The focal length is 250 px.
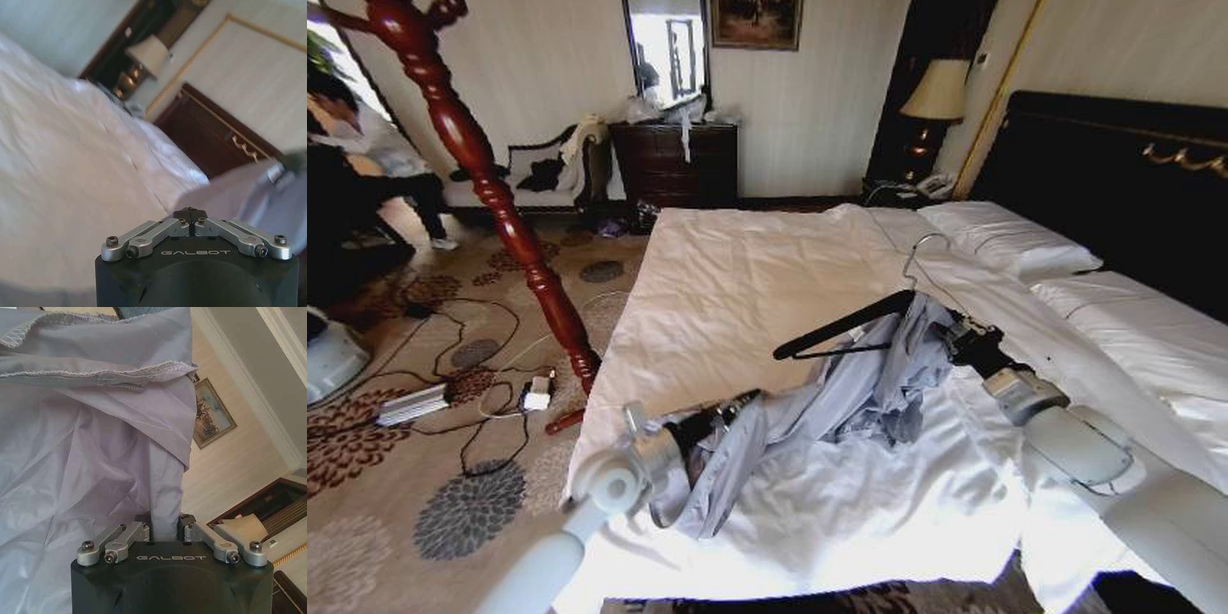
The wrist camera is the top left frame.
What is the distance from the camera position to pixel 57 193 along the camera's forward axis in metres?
0.576

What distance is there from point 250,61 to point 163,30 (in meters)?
1.250

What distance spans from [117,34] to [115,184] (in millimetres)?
3300

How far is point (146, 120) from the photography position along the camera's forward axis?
2.725 meters

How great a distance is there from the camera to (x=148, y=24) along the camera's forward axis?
368.3 centimetres

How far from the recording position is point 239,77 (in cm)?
223.7

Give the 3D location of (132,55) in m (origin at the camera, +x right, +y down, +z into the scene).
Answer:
(-0.205, -0.990, 2.574)

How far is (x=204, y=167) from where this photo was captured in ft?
6.920

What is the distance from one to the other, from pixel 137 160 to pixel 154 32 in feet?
10.163

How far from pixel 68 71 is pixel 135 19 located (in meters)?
1.207

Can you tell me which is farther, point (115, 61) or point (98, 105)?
point (115, 61)

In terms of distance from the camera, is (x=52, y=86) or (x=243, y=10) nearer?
(x=52, y=86)

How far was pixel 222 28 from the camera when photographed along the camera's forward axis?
253.0 cm

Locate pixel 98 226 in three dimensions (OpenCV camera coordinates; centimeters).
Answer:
(-12.4, 16.4, 57.7)

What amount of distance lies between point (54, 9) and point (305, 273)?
3.686 m

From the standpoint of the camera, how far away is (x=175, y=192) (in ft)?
3.403

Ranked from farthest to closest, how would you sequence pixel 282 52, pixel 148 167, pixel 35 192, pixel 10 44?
pixel 282 52 > pixel 10 44 > pixel 148 167 > pixel 35 192

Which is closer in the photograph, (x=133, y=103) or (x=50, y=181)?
(x=50, y=181)

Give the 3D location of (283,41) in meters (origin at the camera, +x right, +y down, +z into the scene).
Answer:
(1.122, -0.970, 2.098)

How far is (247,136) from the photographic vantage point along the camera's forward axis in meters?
1.964

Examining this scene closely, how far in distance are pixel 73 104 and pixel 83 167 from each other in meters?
0.584

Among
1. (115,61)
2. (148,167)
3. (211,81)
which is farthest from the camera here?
(115,61)

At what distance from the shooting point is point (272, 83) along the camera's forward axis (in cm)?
203.9
